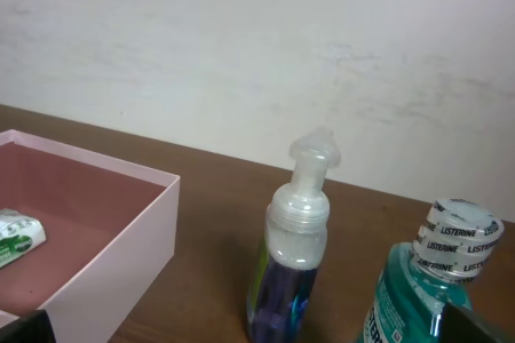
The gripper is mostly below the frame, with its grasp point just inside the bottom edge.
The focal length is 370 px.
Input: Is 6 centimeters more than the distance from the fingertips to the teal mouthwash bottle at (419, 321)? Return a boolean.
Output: False
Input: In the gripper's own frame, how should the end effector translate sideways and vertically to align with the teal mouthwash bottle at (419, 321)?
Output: 9.0 centimeters to the right / 5.9 centimeters down
